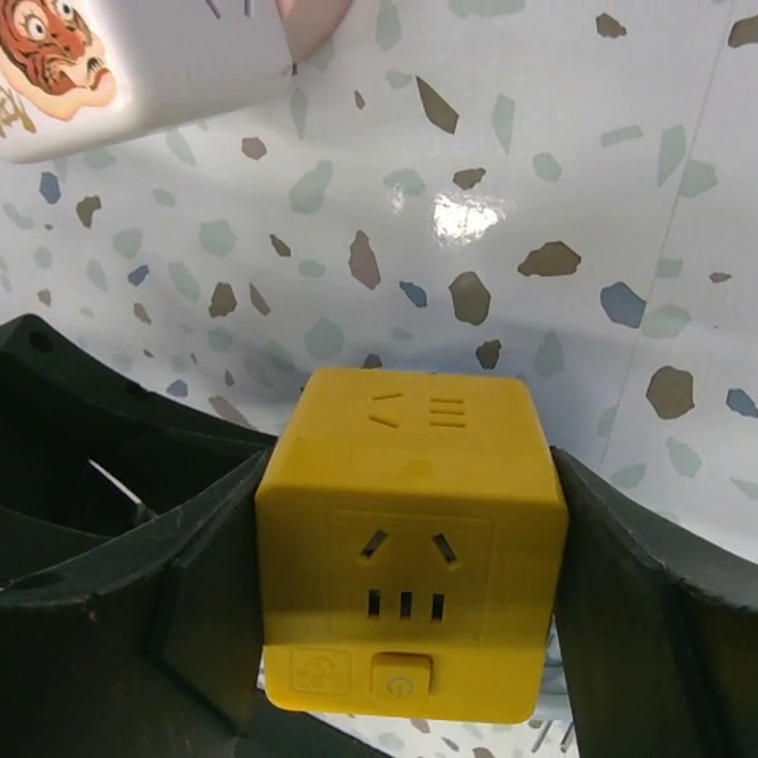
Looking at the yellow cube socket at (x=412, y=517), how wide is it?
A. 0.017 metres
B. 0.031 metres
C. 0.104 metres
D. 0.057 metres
D. 0.057 metres
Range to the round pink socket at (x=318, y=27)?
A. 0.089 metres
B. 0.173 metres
B. 0.173 metres
